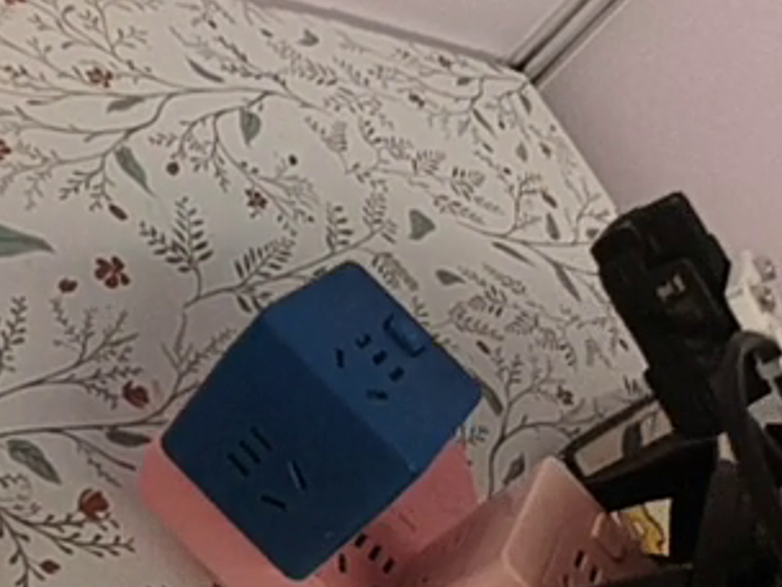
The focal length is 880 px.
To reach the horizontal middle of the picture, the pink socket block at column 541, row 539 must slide left.
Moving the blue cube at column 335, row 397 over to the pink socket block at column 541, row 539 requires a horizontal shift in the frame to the right.
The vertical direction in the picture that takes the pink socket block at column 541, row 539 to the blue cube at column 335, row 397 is up.
